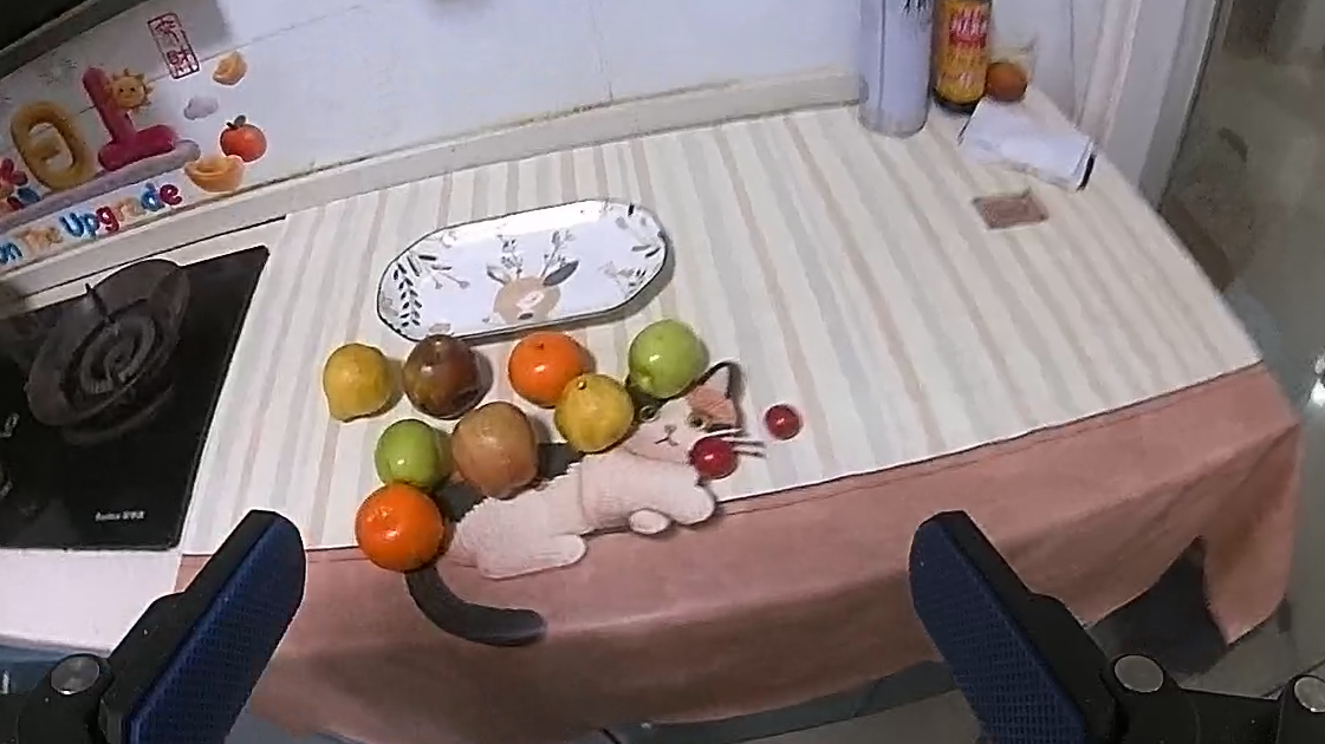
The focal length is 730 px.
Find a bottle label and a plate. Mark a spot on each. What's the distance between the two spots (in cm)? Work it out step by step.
Bottle label: pixel (962, 36), depth ~ 70.5 cm
Plate: pixel (562, 265), depth ~ 69.8 cm
Difference across the image ~ 51.1 cm
Depth difference = 70.5 - 69.8 = 0.7 cm
Distance = sqrt(difference across the image**2 + depth difference**2) = sqrt(51.1**2 + 0.7**2) = 51.1 cm
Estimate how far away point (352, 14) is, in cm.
70.6
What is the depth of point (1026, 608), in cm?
7.8
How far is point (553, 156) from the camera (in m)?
0.84
